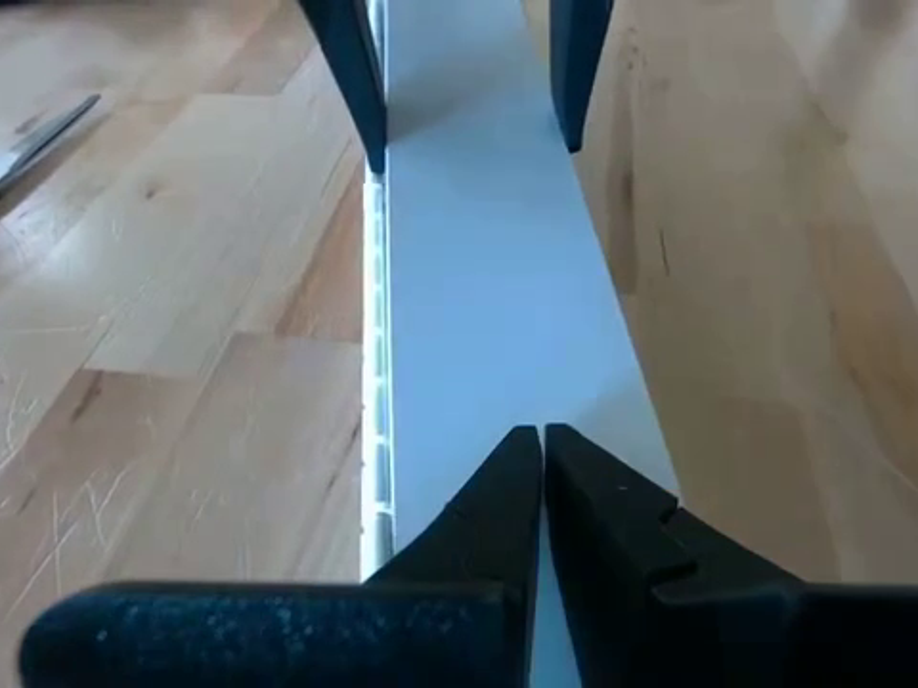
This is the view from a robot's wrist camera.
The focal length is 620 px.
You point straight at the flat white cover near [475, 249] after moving 1.1 centimetres to the left and 2.9 centimetres up.
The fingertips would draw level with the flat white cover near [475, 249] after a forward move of 4.0 centimetres.
